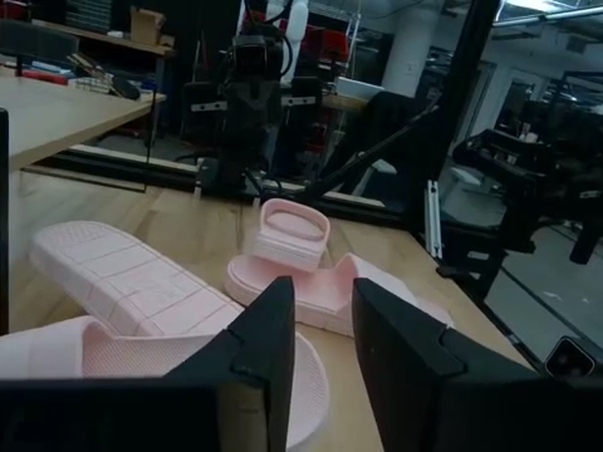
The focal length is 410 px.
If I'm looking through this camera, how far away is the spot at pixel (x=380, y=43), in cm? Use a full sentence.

The picture puts the spot at pixel (x=380, y=43) at a depth of 440.7 centimetres.

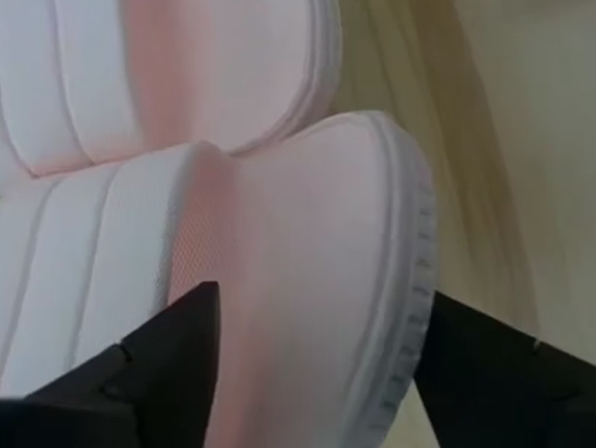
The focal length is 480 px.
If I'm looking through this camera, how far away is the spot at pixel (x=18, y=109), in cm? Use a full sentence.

The picture puts the spot at pixel (x=18, y=109) at a depth of 15.2 centimetres.

